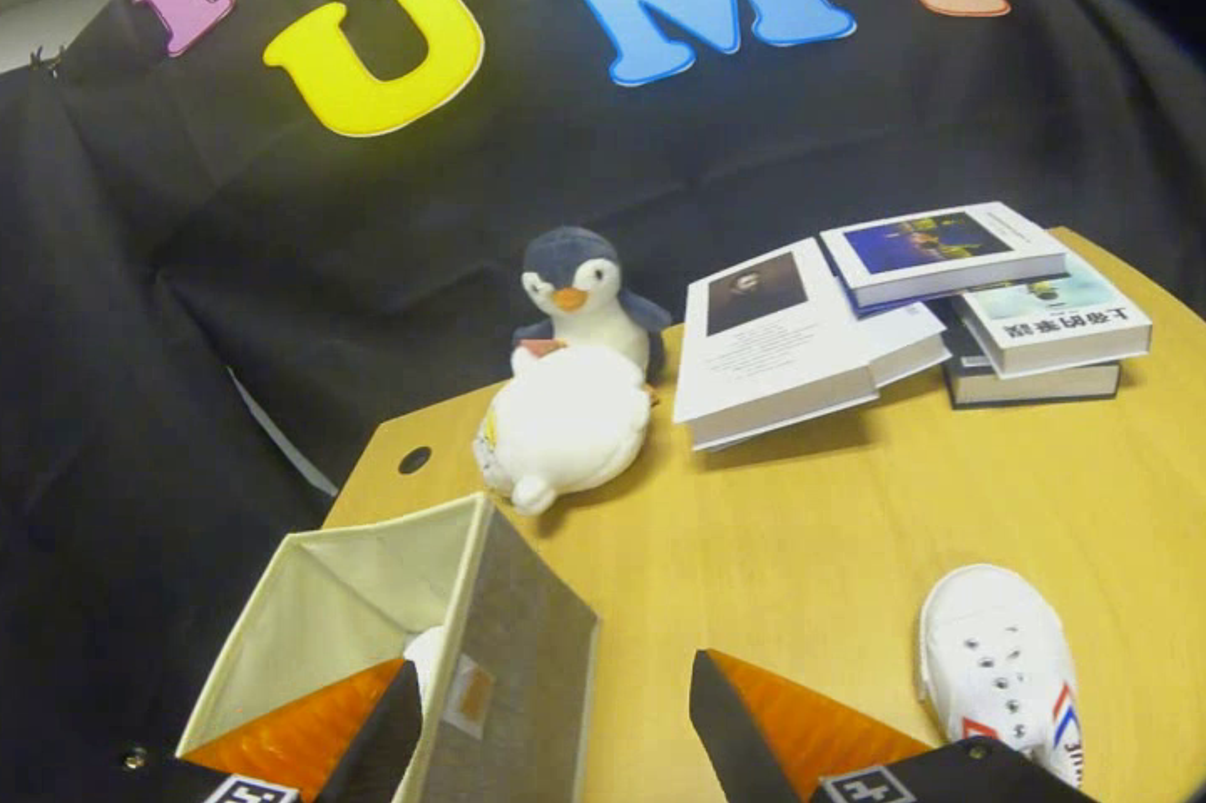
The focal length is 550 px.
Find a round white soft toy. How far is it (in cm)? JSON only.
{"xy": [562, 429], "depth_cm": 48.5}
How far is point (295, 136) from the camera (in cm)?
64.8
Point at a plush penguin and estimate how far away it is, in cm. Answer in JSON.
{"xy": [608, 317], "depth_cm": 55.7}
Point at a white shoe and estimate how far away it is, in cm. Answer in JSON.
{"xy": [994, 654], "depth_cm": 19.1}
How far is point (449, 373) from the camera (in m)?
0.919
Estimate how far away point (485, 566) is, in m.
0.276
